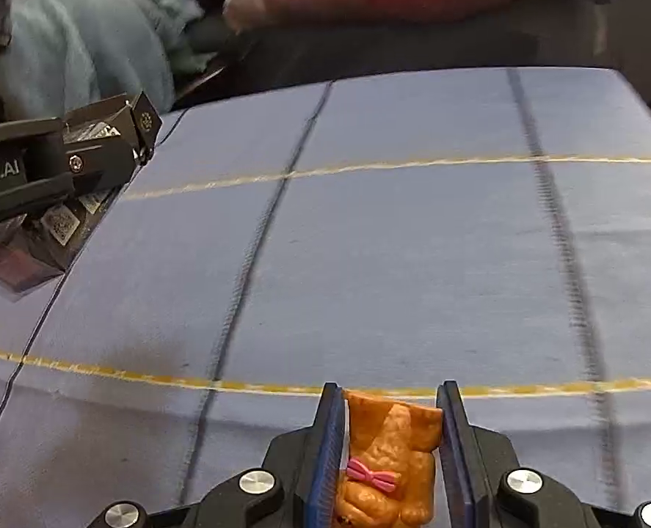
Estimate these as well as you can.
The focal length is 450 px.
Q1. Find the distance between the spot at (631, 75) and the camera.
A1. 25.9 inches from the camera.

Q2. Between the spot at (67, 313) and the spot at (391, 11), which is nearer the lens?
A2. The spot at (67, 313) is nearer the lens.

Q3. Measure the spot at (289, 500) to the spot at (67, 313), straight line.
A3. Close to 10.0 inches.

Q4. Work out how far the spot at (491, 353) is from the camera's viewpoint.
A4. Roughly 6.7 inches from the viewpoint.

Q5. What's the camera's distance to the spot at (309, 371)?
A5. Roughly 7.4 inches from the viewpoint.

